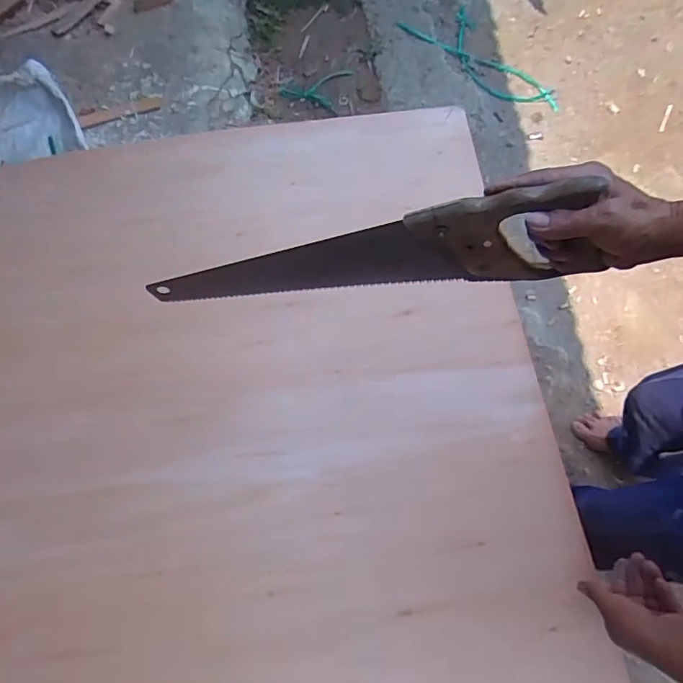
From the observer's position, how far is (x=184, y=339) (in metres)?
0.780

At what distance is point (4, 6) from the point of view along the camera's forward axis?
145.0cm

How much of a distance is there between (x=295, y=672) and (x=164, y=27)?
1.610 m

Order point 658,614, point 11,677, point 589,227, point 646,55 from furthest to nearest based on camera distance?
1. point 646,55
2. point 11,677
3. point 658,614
4. point 589,227

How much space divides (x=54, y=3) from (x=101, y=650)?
5.460 ft

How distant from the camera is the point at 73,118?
1.328 m

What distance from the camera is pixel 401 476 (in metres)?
0.741

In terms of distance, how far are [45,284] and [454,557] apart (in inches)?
29.22

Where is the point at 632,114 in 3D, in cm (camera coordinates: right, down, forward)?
(88.1, -68.9, 155.9)

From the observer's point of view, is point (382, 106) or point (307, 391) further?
point (382, 106)

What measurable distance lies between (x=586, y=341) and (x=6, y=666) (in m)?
1.302

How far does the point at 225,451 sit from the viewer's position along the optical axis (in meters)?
0.737

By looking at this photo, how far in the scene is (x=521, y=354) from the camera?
80.4cm

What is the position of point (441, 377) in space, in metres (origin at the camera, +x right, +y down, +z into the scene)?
(0.153, 0.056, 0.788)

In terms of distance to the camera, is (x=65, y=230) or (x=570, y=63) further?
(x=570, y=63)

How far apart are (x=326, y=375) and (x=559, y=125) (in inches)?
48.84

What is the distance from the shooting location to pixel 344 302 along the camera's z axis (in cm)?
79.3

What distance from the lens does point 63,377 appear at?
2.550 ft

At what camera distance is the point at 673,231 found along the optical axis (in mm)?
420

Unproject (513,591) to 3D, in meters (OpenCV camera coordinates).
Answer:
(0.232, 0.337, 0.695)

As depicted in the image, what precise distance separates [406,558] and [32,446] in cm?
54.7

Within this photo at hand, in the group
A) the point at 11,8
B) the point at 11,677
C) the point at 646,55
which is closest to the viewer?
the point at 11,677
